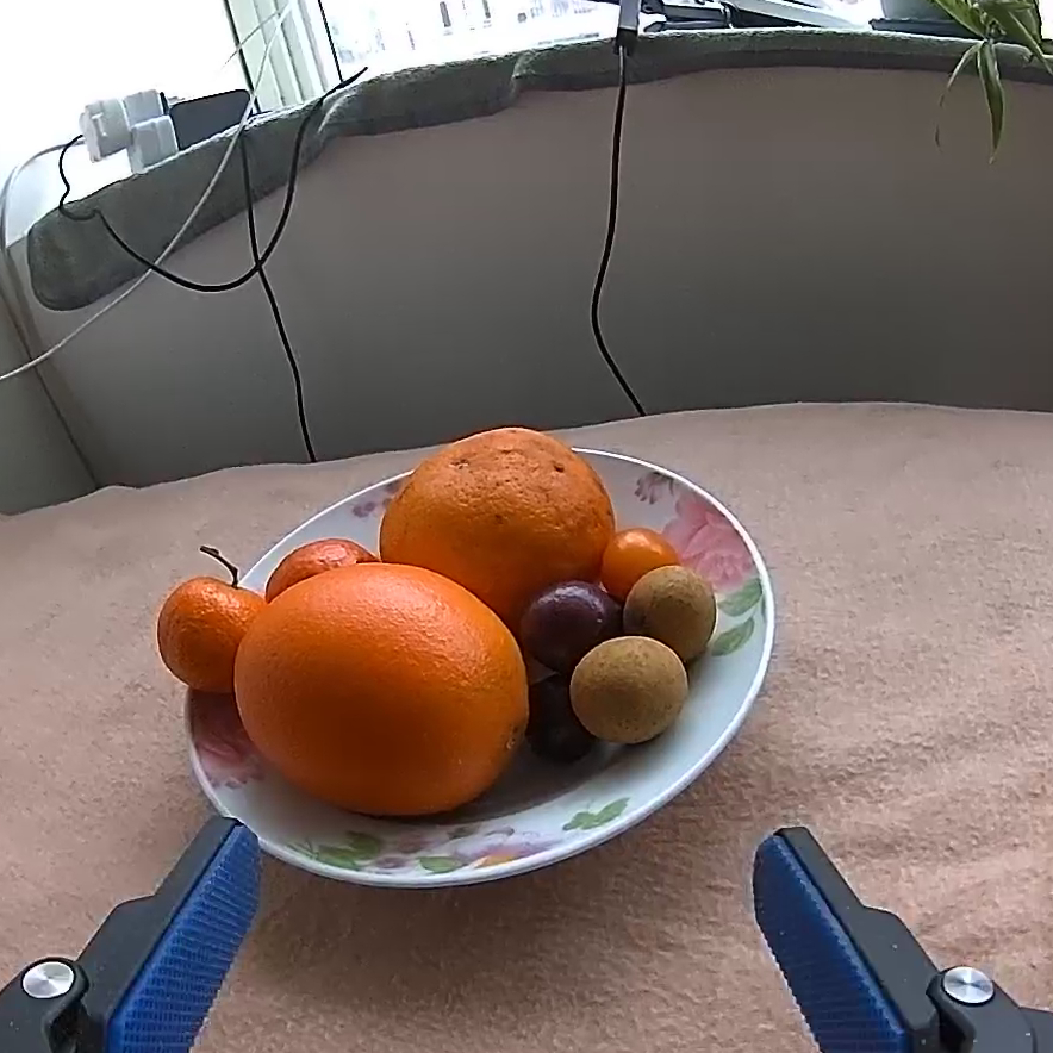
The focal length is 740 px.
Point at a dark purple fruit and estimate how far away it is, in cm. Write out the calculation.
Position in the image: (559, 736)
Edge pixels: (535, 684), (571, 762)
Size in the image = sqrt((571 - 535)^2 + (762 - 684)^2) = 86 px
Physical size: about 2.3 cm
Depth = focal length * physical size / size in the image = 740 * 2.3 / 86 = 19.8 cm
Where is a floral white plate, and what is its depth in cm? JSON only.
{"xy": [540, 817], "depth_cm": 16.9}
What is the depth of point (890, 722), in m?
0.19
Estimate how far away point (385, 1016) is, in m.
0.15
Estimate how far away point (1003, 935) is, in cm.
13.0
